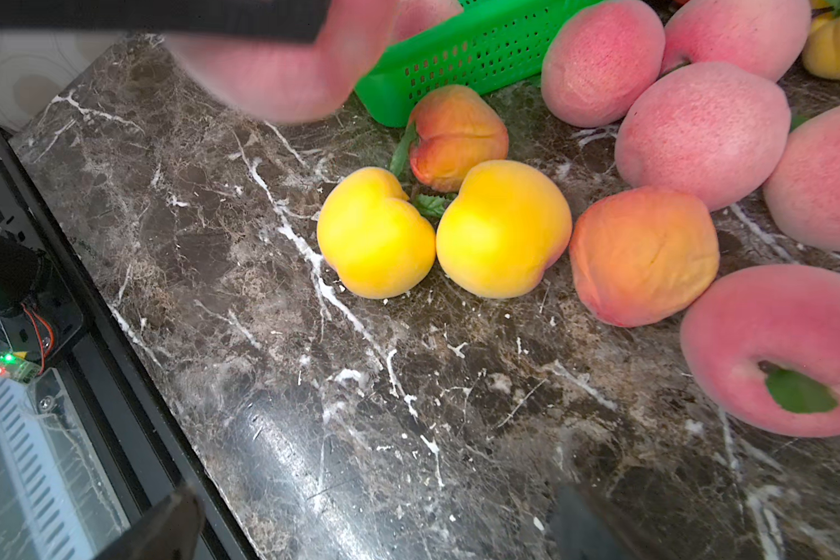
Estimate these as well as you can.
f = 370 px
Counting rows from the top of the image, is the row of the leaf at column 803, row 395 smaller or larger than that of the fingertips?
smaller
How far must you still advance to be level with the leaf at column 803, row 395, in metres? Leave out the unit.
0.060
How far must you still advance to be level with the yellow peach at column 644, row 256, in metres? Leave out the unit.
0.120
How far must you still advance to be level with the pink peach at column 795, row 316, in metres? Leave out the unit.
0.082
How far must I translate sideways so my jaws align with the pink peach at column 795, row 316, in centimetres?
18.3 right
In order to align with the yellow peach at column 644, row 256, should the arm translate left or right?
right
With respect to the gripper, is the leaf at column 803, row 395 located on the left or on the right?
right
